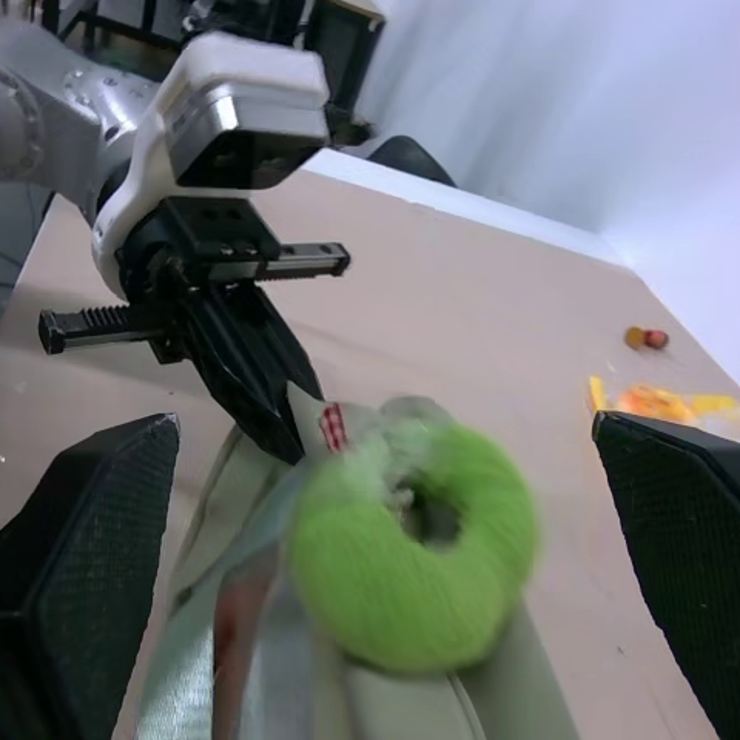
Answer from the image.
Would you mind estimating how wide the green plush keychain is? Tell me briefly.
Answer: The physical width of the green plush keychain comes out to 5.9 cm.
